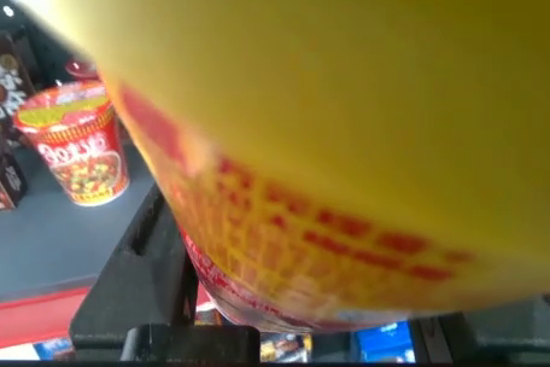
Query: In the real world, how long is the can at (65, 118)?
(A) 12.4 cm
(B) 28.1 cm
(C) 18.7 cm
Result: (A)
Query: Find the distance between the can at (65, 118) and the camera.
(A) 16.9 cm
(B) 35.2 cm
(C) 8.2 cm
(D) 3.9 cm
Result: (B)
